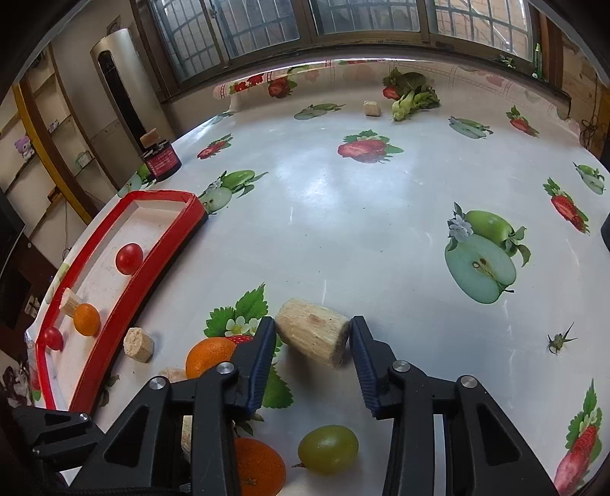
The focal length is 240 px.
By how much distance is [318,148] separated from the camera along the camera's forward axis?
0.857ft

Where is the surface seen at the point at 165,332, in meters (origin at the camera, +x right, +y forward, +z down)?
(-0.112, 0.150, 0.054)

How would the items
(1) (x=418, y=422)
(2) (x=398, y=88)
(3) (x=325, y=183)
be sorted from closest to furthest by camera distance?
1. (1) (x=418, y=422)
2. (3) (x=325, y=183)
3. (2) (x=398, y=88)

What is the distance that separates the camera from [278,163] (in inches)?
10.16

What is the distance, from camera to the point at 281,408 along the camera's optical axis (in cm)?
10.8

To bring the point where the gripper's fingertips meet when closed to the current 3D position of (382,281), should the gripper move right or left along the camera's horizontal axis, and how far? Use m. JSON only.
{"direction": "right", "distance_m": 0.043}

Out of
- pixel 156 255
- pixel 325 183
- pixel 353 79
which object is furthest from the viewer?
pixel 353 79

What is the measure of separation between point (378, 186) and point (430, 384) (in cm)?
17.2

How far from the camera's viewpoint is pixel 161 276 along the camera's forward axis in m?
0.182

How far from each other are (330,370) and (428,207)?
144 millimetres

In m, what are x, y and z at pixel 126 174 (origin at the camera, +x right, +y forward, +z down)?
(-1.632, 1.492, -0.779)

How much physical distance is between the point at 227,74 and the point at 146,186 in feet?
4.463

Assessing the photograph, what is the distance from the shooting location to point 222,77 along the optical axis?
1.130 metres

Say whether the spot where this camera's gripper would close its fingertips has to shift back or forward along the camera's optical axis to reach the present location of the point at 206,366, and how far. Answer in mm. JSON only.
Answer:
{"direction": "back", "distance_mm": 28}

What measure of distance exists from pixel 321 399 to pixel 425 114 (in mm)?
408

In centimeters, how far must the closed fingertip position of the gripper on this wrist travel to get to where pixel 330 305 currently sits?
1.9

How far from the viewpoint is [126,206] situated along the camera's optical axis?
0.905 ft

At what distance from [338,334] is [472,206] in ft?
0.535

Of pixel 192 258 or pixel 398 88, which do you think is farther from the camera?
pixel 398 88

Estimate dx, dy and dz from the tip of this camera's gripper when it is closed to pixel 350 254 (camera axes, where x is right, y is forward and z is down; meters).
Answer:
(0.026, 0.030, -0.042)

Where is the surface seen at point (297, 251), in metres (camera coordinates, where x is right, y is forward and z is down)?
(-0.010, 0.170, -0.008)

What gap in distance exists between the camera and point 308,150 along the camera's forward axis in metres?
0.263

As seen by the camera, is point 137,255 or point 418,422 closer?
point 418,422

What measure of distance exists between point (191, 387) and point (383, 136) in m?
0.310

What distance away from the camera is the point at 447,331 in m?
0.114

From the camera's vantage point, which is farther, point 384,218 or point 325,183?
point 325,183

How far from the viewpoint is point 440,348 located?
0.110 m
